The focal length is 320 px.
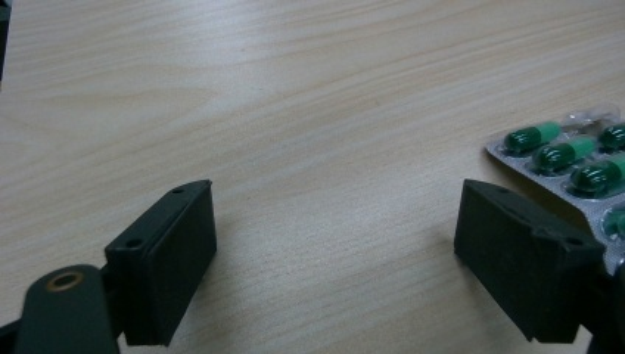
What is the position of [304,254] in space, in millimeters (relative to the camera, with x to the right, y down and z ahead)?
(-3, 25, 102)

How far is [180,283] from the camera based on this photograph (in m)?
0.071

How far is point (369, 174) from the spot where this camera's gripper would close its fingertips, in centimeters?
1.4

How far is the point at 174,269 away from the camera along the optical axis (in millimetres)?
68

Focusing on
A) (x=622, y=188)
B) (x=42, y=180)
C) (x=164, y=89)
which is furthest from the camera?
(x=164, y=89)

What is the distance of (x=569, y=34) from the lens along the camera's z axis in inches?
6.12

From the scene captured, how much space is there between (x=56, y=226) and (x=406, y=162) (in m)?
0.122

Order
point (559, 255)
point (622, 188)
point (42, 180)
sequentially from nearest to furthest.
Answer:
1. point (559, 255)
2. point (622, 188)
3. point (42, 180)

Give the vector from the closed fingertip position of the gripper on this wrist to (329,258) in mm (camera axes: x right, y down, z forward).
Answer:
(-4, 18, -12)

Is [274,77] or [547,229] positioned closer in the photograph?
[547,229]

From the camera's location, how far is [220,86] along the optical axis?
137 millimetres

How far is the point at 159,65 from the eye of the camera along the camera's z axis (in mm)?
142

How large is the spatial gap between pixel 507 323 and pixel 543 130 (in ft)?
0.221

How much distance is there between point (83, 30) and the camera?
0.503 feet

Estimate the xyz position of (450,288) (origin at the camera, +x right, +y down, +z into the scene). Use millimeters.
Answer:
(42, 34, 97)

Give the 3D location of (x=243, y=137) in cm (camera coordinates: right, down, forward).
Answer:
(-2.7, -1.5, 12.4)

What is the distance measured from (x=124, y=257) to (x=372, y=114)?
0.101 meters

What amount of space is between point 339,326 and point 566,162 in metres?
0.088

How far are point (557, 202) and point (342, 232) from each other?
7.3 centimetres

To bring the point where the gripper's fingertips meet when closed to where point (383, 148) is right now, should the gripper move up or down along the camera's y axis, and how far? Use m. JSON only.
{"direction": "up", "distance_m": 0.019}

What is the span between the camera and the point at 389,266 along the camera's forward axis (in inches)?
3.96

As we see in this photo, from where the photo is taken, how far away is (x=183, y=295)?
0.238ft

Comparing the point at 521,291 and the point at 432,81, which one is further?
the point at 432,81

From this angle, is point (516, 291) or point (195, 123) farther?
point (195, 123)

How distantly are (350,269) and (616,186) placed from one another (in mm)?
82

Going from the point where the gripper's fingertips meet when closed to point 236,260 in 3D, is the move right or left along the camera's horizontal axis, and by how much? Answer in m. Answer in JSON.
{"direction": "left", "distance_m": 0.034}

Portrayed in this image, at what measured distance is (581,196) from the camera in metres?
0.094
